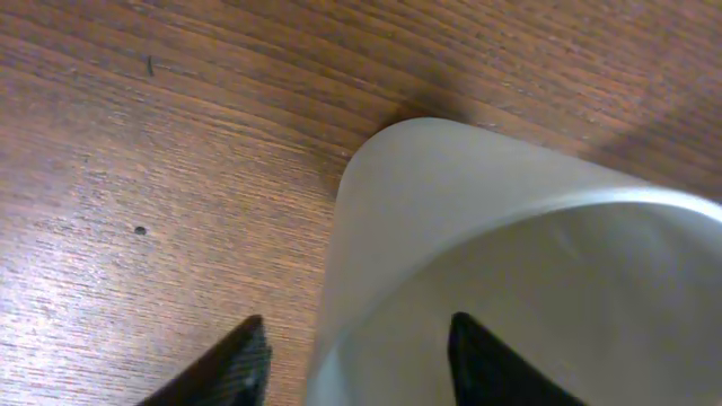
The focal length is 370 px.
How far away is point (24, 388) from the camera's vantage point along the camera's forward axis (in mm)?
155

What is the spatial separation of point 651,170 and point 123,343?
0.23m

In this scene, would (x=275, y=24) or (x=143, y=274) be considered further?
(x=143, y=274)

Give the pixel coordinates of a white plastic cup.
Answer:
(509, 203)

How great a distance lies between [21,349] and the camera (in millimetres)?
148

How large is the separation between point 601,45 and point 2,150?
20.2cm

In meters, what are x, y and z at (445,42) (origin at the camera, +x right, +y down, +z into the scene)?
(0.027, -0.053, 0.119)

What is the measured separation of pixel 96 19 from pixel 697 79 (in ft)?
0.66

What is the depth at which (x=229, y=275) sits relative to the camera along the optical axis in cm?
14.4

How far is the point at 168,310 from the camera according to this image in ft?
0.48

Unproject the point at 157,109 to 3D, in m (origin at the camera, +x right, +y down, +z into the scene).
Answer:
(-0.067, -0.031, 0.118)

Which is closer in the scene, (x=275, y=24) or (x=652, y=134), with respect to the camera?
(x=275, y=24)

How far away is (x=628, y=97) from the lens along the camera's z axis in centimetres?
13.2

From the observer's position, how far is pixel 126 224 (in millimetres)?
132

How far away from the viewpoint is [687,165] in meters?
0.14

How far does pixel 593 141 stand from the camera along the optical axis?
0.449 feet

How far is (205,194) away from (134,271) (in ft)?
0.14
